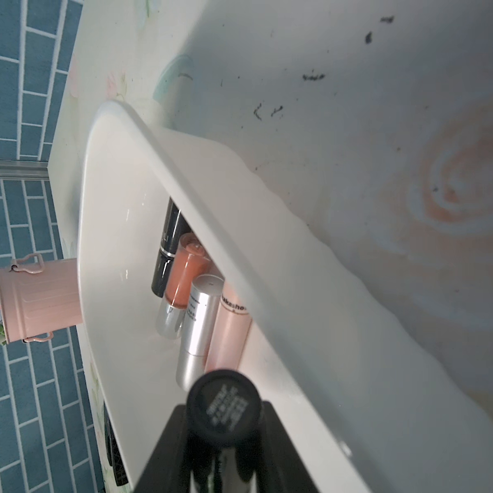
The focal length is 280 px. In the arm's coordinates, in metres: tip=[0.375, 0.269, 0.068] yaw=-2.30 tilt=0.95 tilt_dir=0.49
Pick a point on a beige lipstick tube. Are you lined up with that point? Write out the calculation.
Beige lipstick tube: pixel (232, 319)
Going straight down, the gripper lands at: (314, 359)
Gap right in the image ≈ -0.037 m
Gap up in the image ≈ 0.010 m
Image right, in the arm's axes = (cos(yaw), sin(yaw)) = (cos(-2.30), sin(-2.30)) = (-0.666, -0.746)
Image up, in the arm's axes = (-sin(yaw), cos(yaw)) = (0.746, -0.666)
Move = gap right · image right + gap up · image up = -0.037 · (-0.666, -0.746) + 0.010 · (0.746, -0.666) = (0.032, 0.021) m
New position = tip + move = (0.375, 0.269) + (0.032, 0.021) = (0.407, 0.290) m
Length of the move = √(0.032² + 0.021²) = 0.038 m
Lined up (within 0.02 m)? 0.038 ≥ 0.02, so no
